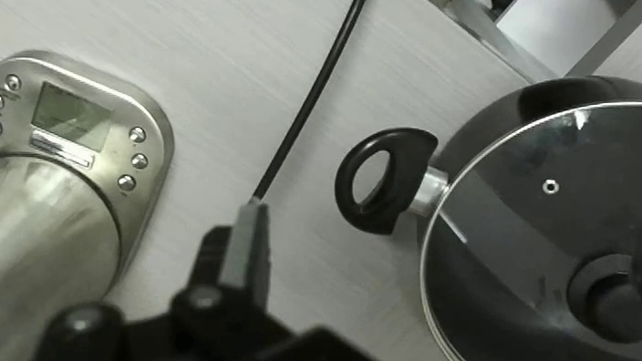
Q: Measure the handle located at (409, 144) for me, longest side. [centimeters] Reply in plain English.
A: I'd guess 7.7 cm.
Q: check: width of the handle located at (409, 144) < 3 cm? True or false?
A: false
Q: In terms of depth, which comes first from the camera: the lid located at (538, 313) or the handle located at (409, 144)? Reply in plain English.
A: That would be the handle.
